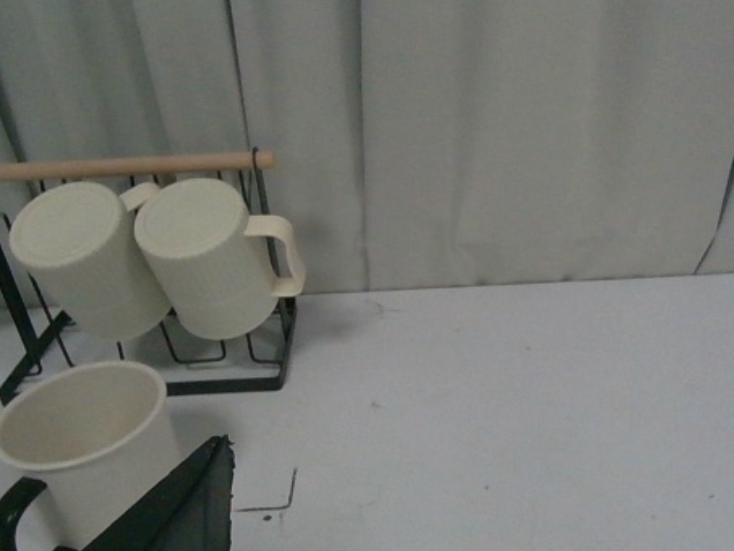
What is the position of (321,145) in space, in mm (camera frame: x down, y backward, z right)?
(-111, -557, -38)

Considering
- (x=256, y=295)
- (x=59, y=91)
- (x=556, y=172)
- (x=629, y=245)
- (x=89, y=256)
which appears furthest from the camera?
(x=629, y=245)

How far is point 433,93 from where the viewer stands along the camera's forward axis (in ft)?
1.72

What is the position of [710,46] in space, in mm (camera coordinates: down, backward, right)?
(-184, -499, 275)

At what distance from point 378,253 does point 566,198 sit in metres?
0.18

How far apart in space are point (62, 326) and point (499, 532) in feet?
1.40

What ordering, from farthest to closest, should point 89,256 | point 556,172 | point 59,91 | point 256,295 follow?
point 556,172
point 59,91
point 256,295
point 89,256

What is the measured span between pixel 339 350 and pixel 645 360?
265mm

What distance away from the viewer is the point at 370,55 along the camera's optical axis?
0.51 meters

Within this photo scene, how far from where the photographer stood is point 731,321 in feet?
1.88

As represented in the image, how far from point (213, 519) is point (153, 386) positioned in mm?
336

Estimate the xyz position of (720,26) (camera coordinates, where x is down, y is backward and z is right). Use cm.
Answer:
(-19.6, -49.0, 27.8)

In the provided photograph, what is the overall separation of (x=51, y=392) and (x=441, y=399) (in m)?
0.27

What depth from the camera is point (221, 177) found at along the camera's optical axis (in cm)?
51.8

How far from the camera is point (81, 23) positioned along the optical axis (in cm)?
50.8

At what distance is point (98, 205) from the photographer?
17.98 inches

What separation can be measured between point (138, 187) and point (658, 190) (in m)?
0.45

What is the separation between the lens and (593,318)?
23.35 inches

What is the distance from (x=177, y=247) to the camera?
433 millimetres

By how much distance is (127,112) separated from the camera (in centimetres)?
55.3

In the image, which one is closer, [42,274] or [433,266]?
[42,274]

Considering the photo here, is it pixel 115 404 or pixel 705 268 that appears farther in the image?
pixel 705 268
